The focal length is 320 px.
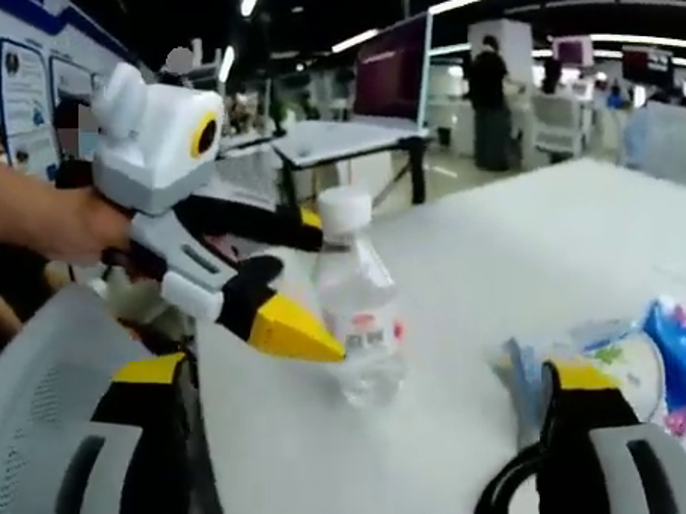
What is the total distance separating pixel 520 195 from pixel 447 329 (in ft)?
1.489

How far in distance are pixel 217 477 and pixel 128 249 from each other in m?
0.182

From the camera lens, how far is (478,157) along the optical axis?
324.3cm

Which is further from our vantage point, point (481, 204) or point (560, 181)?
point (560, 181)

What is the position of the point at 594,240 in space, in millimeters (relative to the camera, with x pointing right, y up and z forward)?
(404, 15, 399)

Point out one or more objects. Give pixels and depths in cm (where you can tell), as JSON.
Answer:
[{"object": "bottle", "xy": [355, 308], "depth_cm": 19.1}, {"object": "grey mesh chair", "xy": [23, 419]}, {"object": "cup", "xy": [633, 368]}]

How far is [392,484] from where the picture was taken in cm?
18.2

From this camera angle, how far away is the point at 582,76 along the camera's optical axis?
86.35 inches

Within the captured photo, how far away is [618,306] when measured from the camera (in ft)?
0.874

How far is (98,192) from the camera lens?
152 millimetres

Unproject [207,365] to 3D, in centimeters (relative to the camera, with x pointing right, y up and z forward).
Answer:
(-14.6, -11.9, 31.0)

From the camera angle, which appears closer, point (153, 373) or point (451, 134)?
point (153, 373)

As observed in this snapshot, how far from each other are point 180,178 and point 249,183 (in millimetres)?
1613

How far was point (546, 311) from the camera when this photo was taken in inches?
11.82

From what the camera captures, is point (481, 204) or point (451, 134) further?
point (451, 134)

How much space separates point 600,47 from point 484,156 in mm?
3452

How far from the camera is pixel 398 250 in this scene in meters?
0.478

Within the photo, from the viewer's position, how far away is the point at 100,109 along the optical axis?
0.384ft
